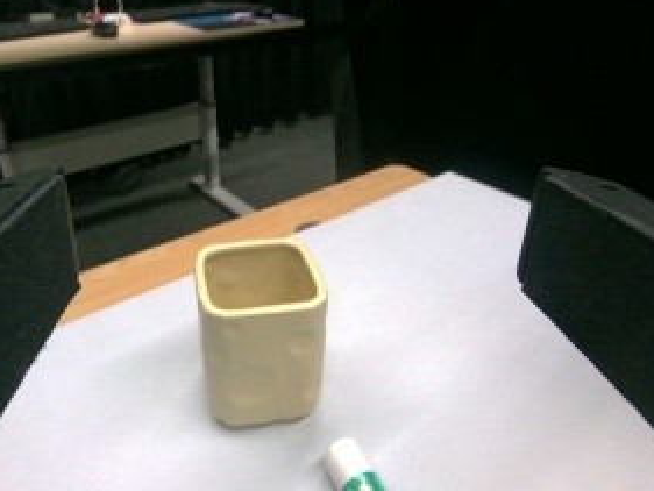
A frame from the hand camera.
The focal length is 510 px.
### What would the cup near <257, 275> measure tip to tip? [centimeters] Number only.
12.8

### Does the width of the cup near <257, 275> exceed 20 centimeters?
Nope

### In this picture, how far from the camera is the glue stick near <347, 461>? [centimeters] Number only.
31.6

